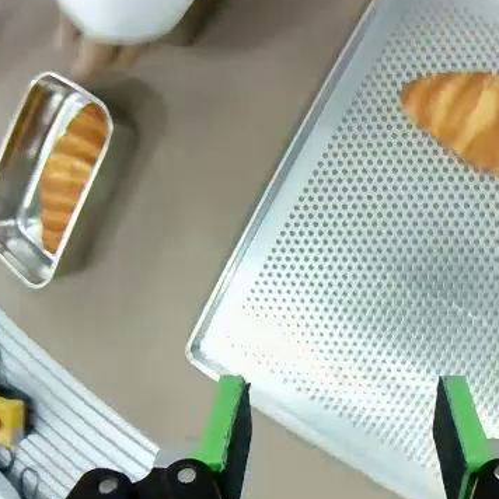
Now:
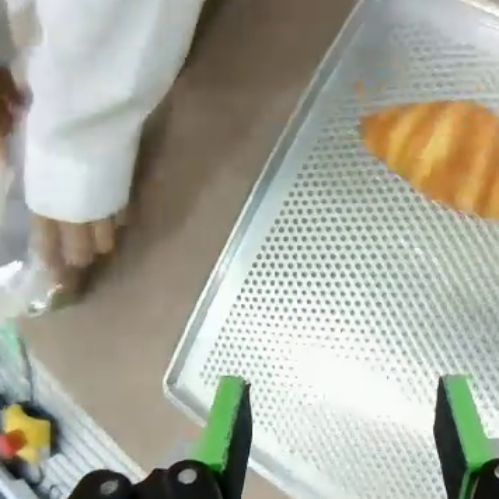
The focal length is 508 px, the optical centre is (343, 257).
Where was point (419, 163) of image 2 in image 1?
[465, 125]
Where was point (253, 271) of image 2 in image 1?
[285, 231]
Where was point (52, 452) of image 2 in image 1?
[26, 433]
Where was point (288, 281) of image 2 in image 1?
[320, 237]
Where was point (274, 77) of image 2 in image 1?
[302, 39]
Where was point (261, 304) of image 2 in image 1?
[294, 264]
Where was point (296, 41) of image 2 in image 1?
[325, 5]
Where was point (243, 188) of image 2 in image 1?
[270, 147]
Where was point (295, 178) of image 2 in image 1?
[327, 138]
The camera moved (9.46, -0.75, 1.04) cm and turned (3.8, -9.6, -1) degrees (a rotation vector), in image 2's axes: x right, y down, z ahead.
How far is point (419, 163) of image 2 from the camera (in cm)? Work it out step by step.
Same point in image 1: (465, 125)
Lens distortion: too large to triangulate
Depth ≈ 31.7 cm
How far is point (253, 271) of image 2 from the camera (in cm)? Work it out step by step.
Same point in image 1: (285, 231)
Lens distortion: small
With the camera's turn undone = (285, 231) rotated by (-3.8, 9.6, 1) degrees = (371, 265)
Shift in x = 371 - 253 = 118 px
Pixels from centre = 371 - 343 = 28 px
Depth = (focal length · move right - pixels from centre · move ahead) / shift = (508 · 9.46 - 28 · 1.04) / 118 = (4805.68 - 29.12) / 118 = 4776.56 / 118 = 40.5 cm
